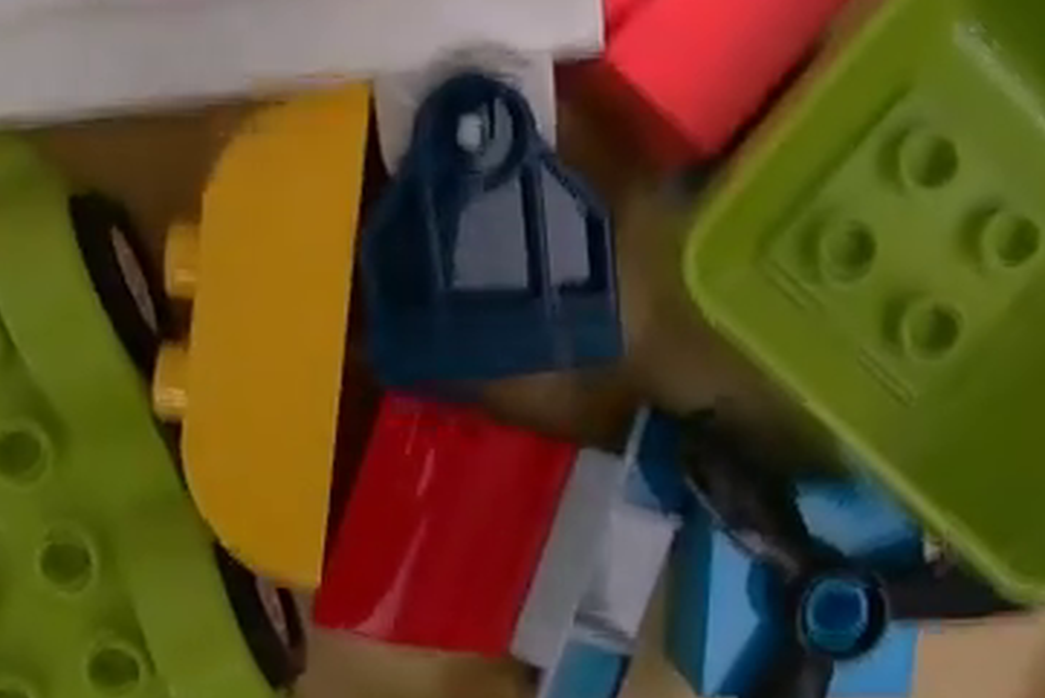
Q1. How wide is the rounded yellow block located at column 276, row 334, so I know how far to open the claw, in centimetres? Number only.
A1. 2.0

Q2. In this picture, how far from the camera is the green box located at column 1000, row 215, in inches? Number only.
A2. 6.1

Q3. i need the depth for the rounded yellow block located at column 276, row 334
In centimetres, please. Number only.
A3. 14.5

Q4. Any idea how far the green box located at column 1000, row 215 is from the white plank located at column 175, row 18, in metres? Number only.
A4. 0.114

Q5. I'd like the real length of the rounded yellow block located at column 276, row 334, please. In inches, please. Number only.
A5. 2.3

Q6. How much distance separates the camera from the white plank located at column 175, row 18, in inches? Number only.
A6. 5.2

